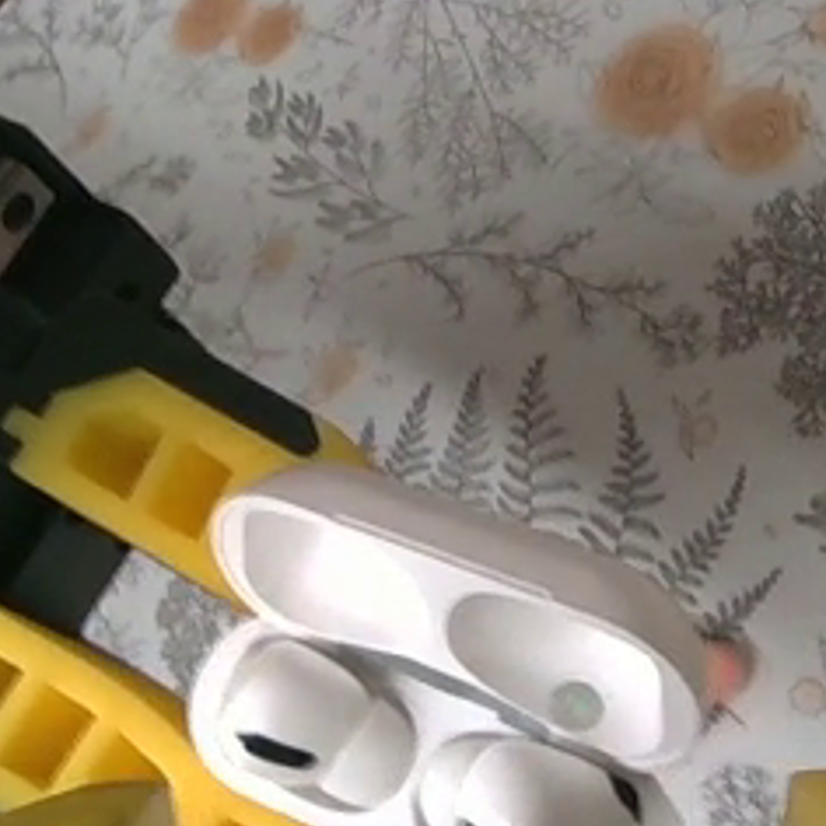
Vertical direction in the photo, the lid located at 341,554 to the earbud located at 302,719: down.
Left/right direction to push the earbud located at 302,719 to the charging case located at 474,617: right.
direction to move the lid located at 341,554 to reach the charging case located at 474,617, left or right: right
